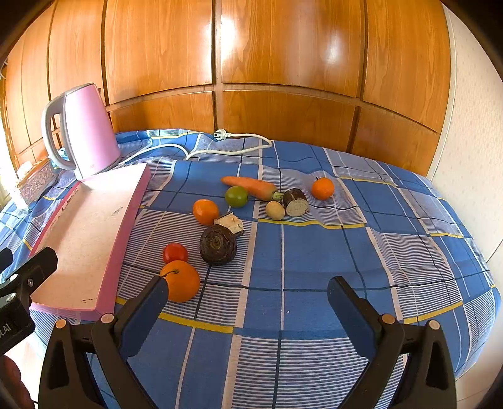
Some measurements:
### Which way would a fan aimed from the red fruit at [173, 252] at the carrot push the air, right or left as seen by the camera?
Right

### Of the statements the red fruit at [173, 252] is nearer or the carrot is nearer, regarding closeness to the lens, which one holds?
The red fruit is nearer

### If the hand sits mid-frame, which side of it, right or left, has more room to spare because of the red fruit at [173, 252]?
Right

